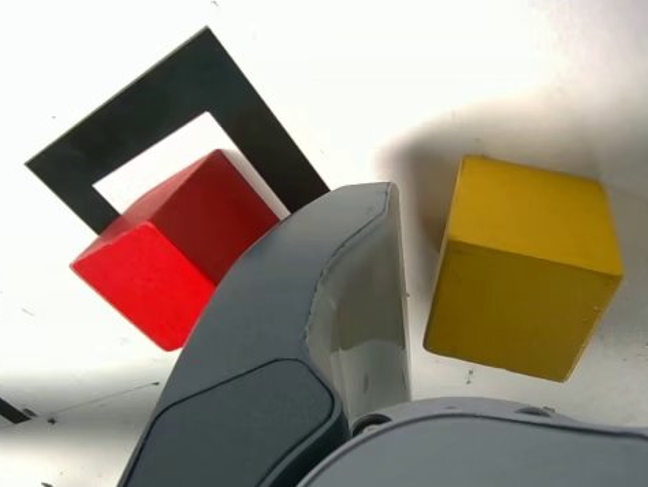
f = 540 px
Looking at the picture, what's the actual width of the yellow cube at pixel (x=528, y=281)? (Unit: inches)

1.5 inches

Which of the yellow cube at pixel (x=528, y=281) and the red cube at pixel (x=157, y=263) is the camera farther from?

the red cube

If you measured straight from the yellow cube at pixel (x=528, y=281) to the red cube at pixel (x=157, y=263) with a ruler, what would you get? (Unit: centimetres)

9.7 centimetres

